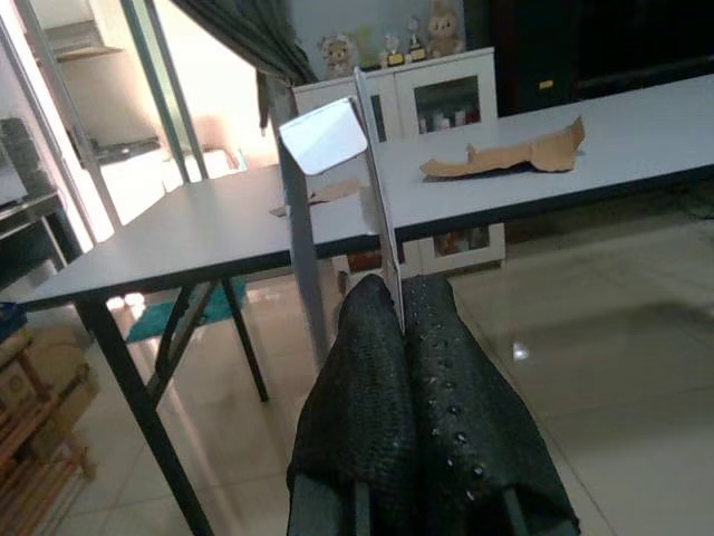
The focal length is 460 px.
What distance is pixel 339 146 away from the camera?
0.338 ft

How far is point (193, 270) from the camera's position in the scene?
59.1 centimetres

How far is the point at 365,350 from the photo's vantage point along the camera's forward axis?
0.068 meters

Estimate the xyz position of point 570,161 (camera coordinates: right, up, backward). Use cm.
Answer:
(31.0, 15.5, -64.7)

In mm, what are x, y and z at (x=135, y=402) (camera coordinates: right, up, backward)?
(-361, -220, -741)

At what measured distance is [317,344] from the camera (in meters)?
0.120

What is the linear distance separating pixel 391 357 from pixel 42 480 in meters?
1.437

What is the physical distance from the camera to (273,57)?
172.3 centimetres

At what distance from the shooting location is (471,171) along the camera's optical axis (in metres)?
0.691

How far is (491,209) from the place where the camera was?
21.95 inches

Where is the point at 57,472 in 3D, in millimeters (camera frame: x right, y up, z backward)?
(-774, -530, -1173)

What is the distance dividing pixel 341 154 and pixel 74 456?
1421 mm

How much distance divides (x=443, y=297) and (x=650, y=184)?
0.598 meters

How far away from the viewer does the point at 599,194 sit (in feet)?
1.839

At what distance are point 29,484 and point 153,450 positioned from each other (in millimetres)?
594

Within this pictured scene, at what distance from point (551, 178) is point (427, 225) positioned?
19.5 centimetres

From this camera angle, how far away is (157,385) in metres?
0.790

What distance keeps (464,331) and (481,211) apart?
0.509 m
